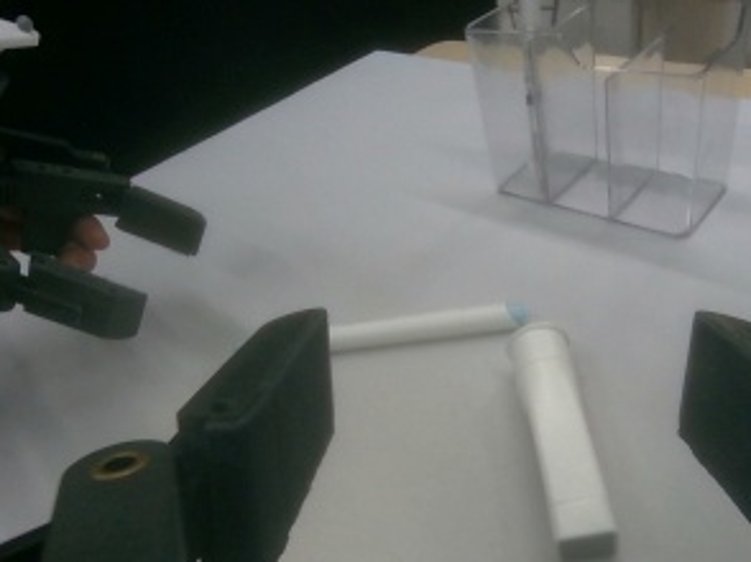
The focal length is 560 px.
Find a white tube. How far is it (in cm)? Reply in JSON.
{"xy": [578, 509], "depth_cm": 17.3}
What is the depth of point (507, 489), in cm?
20.6
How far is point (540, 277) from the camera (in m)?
0.291
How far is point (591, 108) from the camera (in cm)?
27.1
